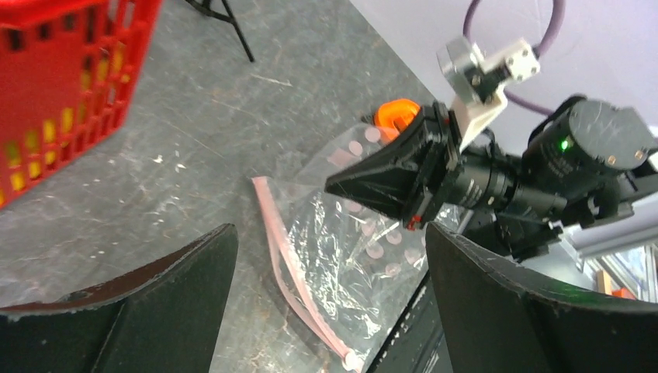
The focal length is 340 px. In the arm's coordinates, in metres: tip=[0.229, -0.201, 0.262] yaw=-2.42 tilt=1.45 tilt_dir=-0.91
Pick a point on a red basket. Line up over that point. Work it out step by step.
Red basket: pixel (74, 42)
Spot straight below the gripper: (215, 321)
Gap right in the image ≈ -0.146 m
Gap up in the image ≈ 0.126 m
Image right, in the arm's axes = (cos(yaw), sin(yaw)) = (cos(-2.42), sin(-2.42)) = (-0.751, -0.661)
Image up, in the arm's axes = (-sin(yaw), cos(yaw)) = (0.661, -0.751)
Move = gap right · image right + gap up · image up = -0.146 · (-0.751, -0.661) + 0.126 · (0.661, -0.751) = (0.193, 0.002) m
Goal = tip + move = (0.229, -0.201) + (0.193, 0.002) = (0.422, -0.199) m
Distance to move = √(0.193² + 0.002²) = 0.193 m
Lined up already (within 0.02 m)? 0.193 ≥ 0.02, so no
